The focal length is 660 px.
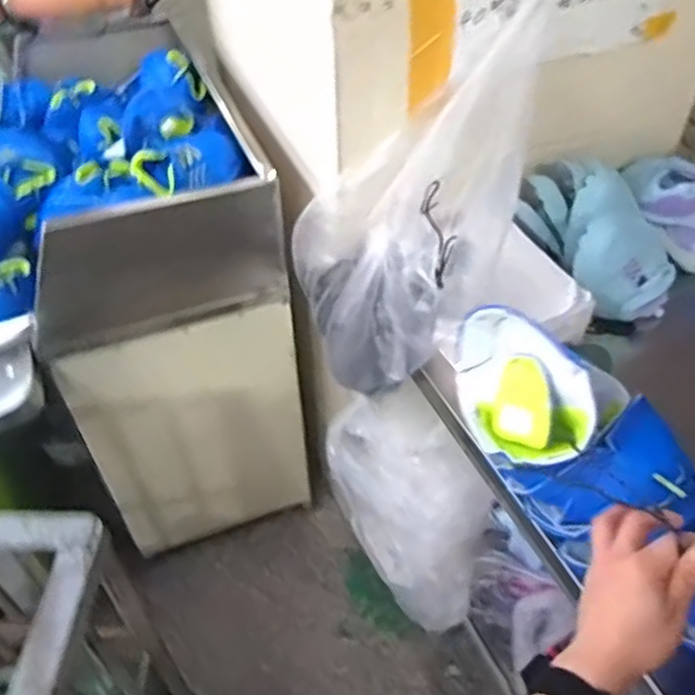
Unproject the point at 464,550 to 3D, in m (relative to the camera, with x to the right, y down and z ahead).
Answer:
(0.185, 0.320, 1.043)

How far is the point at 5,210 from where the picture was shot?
3.341 ft

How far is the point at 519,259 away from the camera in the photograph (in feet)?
2.96

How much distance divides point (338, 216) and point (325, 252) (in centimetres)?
6.2

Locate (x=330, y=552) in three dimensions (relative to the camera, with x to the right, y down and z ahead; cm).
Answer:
(-4.1, 48.4, 156.5)

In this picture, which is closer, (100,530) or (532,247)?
(100,530)

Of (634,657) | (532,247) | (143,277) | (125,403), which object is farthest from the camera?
(143,277)

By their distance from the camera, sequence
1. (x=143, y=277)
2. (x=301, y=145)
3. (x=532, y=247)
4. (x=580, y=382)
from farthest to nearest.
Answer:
1. (x=143, y=277)
2. (x=301, y=145)
3. (x=532, y=247)
4. (x=580, y=382)

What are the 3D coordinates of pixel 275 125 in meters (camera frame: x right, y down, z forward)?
(-0.120, -0.374, 1.120)

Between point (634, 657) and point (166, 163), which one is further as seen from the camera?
point (166, 163)

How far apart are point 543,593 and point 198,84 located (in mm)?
1073

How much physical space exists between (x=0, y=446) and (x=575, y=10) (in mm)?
1285

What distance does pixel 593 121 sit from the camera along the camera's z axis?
1217 millimetres

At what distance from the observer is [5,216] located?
3.340ft

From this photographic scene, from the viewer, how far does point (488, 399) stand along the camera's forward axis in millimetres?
710

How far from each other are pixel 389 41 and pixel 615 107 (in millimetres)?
570

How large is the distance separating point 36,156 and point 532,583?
1025mm

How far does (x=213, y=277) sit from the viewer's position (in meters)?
1.51

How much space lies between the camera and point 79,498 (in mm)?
1379

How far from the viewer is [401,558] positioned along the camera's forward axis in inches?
42.77

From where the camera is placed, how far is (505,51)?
2.659 feet

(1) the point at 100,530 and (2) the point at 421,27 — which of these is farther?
(2) the point at 421,27

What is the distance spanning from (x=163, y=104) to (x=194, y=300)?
0.53 meters
